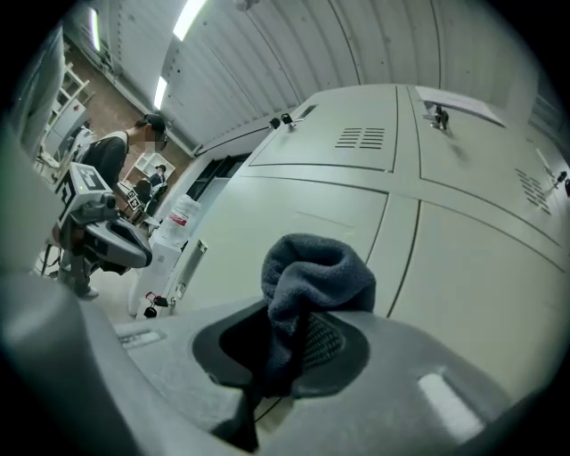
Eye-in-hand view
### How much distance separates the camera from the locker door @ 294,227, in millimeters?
146 mm.

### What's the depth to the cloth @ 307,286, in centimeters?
7.3 cm.

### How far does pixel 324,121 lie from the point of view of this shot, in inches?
9.2 in.

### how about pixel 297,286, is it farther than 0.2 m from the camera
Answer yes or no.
No.

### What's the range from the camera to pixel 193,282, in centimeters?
18.4 cm.

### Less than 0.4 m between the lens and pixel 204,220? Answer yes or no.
Yes.

